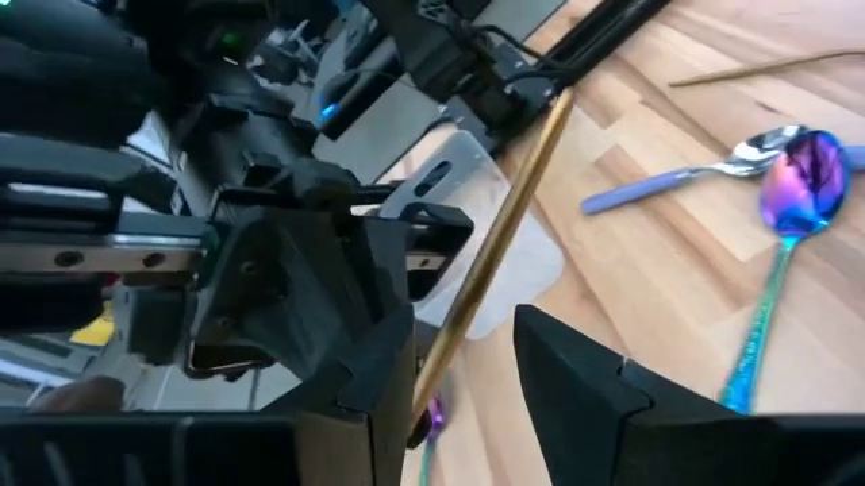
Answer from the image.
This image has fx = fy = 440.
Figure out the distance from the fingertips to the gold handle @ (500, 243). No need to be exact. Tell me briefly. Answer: From the end effector fingertips to the gold handle @ (500, 243) it is 3 centimeters.
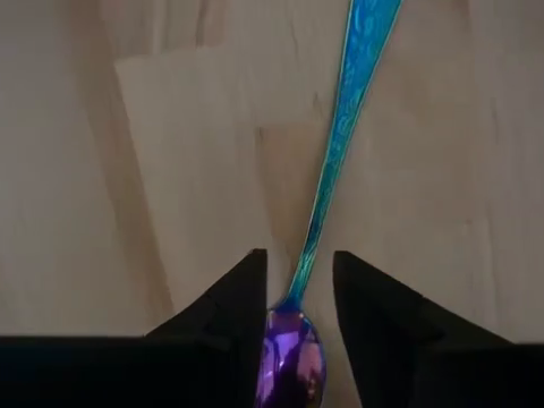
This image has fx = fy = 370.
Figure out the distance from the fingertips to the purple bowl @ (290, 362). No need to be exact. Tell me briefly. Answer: From the end effector fingertips to the purple bowl @ (290, 362) it is 5 centimeters.
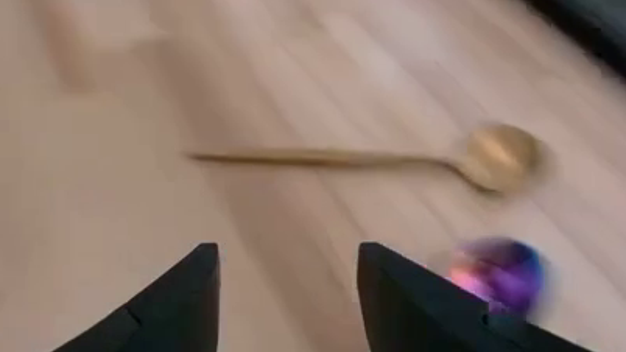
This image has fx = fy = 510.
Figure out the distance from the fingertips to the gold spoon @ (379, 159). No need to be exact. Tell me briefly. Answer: From the end effector fingertips to the gold spoon @ (379, 159) it is 17 centimeters.
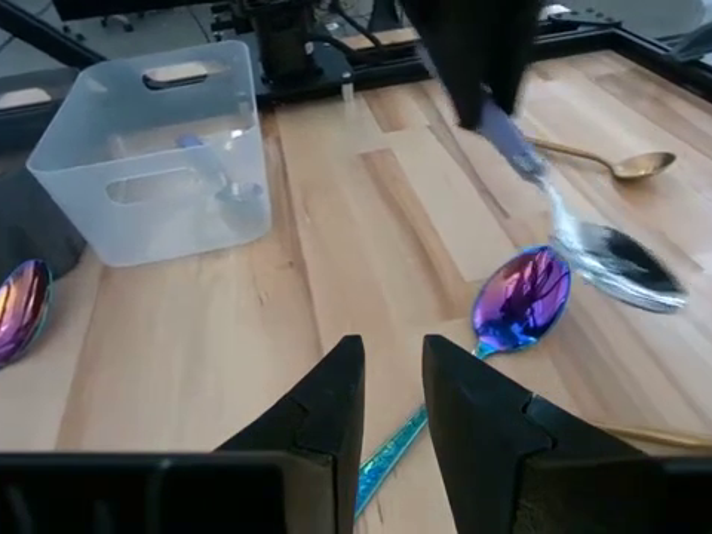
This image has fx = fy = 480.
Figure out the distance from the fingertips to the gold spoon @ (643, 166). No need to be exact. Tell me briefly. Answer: From the end effector fingertips to the gold spoon @ (643, 166) it is 34 centimeters.
